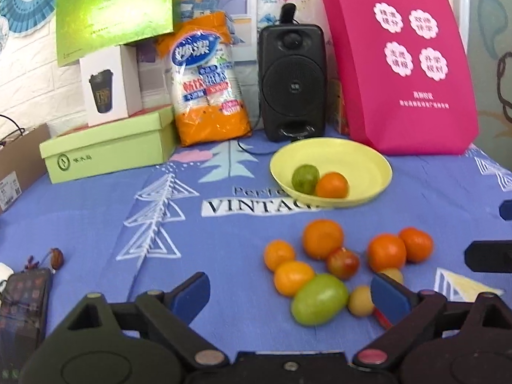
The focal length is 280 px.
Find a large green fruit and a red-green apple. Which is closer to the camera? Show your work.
Large green fruit: pixel (319, 299), depth: about 20.3 cm
Red-green apple: pixel (342, 263), depth: about 24.8 cm
Compare the depths: 20.3 < 24.8
Closer: large green fruit
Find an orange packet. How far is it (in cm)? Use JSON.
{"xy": [209, 82], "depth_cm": 48.7}
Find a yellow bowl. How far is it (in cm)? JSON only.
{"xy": [369, 164], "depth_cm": 44.8}
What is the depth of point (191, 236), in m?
0.308
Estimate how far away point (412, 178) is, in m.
0.421
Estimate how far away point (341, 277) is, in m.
0.249
